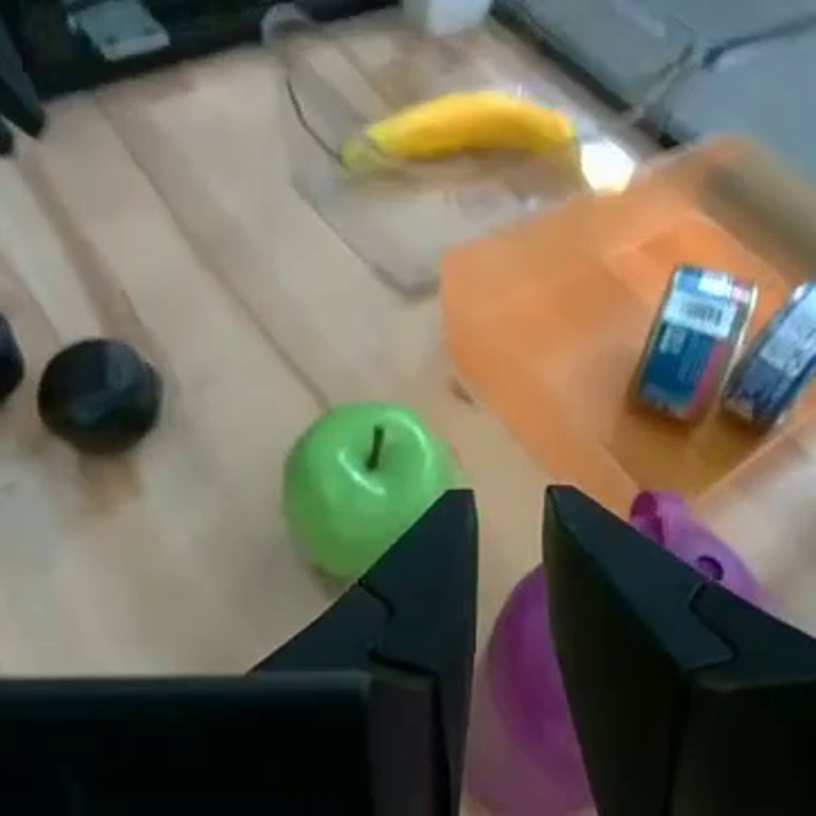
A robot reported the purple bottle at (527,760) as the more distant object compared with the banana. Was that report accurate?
no
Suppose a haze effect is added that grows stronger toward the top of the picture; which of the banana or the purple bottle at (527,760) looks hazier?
the banana
